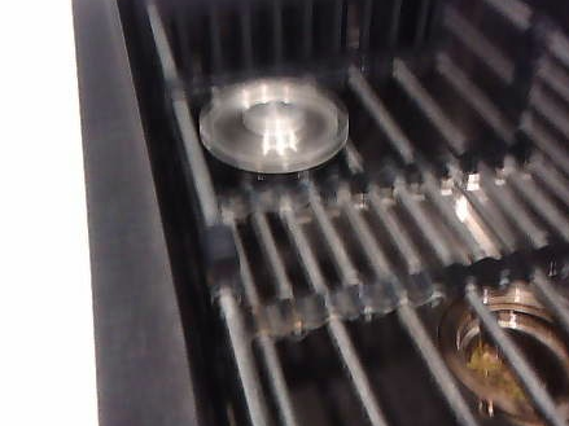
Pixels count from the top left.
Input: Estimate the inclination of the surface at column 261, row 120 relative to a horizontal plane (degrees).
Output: Approx. 10 degrees.
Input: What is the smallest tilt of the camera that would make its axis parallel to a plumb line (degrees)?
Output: Approx. 49 degrees.
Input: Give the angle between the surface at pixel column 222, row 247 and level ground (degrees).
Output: Approx. 12 degrees.
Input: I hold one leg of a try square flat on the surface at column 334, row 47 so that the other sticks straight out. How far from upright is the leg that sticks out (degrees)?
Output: Approx. 89 degrees.
